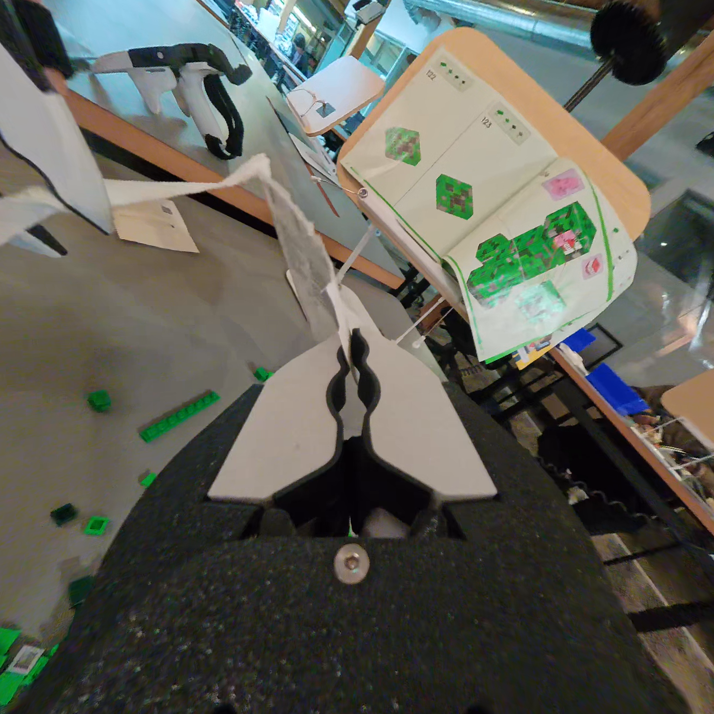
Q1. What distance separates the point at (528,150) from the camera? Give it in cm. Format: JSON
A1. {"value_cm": 35.0}

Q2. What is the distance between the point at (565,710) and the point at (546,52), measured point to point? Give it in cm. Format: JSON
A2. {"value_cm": 547.8}

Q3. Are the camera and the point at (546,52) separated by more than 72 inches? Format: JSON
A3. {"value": true}

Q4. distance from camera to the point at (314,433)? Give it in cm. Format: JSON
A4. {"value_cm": 7.8}

